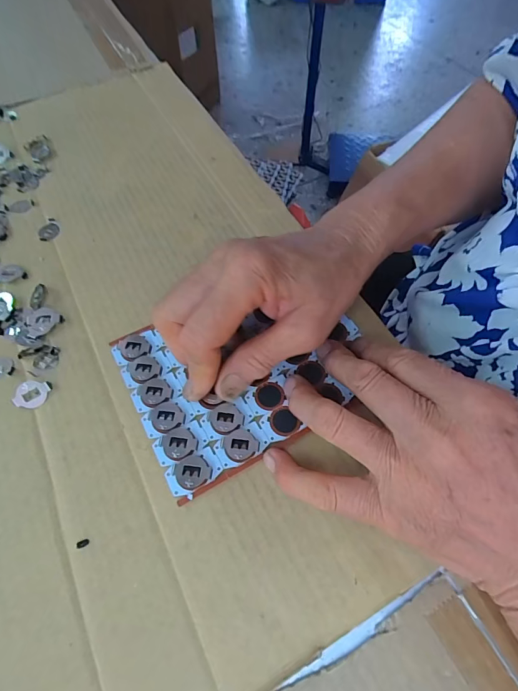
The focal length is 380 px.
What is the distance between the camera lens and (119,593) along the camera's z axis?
0.611ft

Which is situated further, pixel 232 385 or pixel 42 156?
pixel 42 156

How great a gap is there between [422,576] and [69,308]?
270 millimetres

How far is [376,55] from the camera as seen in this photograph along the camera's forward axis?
2.147m

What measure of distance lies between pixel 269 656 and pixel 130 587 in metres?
0.073

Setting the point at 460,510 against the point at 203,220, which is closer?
the point at 460,510

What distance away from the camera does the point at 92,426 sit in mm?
227

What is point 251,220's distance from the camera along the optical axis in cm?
31.1

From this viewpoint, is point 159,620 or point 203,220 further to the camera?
point 203,220

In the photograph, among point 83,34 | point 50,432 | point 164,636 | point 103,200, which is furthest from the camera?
point 83,34

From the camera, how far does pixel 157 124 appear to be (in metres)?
0.380

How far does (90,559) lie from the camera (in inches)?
7.60

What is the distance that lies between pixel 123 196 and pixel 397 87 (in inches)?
88.66

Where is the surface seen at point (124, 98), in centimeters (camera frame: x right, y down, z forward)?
(-14.2, -26.1, 40.1)

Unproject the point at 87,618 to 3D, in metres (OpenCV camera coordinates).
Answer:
(-0.082, 0.131, 0.182)

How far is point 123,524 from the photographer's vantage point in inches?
7.91

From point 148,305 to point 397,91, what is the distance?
2.306m

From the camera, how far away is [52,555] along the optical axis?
0.194 metres

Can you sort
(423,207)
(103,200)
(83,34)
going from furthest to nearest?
(83,34)
(103,200)
(423,207)

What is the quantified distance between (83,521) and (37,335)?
12.6 cm

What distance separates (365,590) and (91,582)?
135 mm

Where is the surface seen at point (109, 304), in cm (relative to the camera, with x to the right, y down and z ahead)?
(-10.7, -2.9, 27.1)

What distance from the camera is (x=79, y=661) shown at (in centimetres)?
17.4
